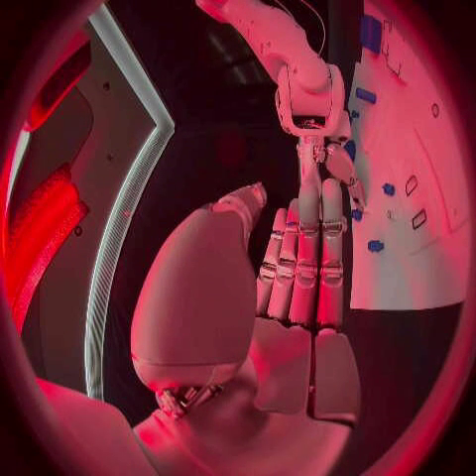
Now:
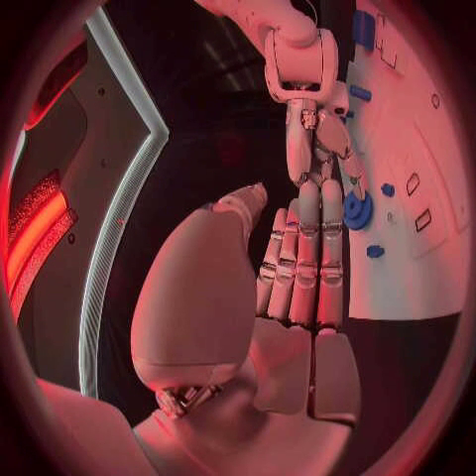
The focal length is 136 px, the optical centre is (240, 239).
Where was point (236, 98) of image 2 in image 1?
[242, 92]
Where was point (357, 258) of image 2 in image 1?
[358, 251]
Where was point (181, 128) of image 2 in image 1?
[187, 121]
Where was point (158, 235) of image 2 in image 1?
[164, 226]
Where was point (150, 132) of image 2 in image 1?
[156, 125]
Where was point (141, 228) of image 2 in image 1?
[147, 220]
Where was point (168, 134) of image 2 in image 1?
[173, 127]
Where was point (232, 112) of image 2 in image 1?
[238, 106]
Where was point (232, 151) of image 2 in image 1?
[238, 144]
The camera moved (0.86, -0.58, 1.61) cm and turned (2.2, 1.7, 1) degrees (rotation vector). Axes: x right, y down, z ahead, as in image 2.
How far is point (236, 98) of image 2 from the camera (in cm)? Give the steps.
Same point in image 1: (242, 92)
Lens distortion: small
Without the rotation = (242, 92) rotated by (-2.2, -1.7, -1) degrees = (236, 103)
Parallax in y = 103 − 98 = 5 px, too small to triangulate
Estimated depth ≈ 104.4 cm
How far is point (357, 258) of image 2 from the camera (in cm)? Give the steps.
Same point in image 1: (358, 251)
Lens distortion: too large to triangulate
Estimated depth ≈ 20.8 cm
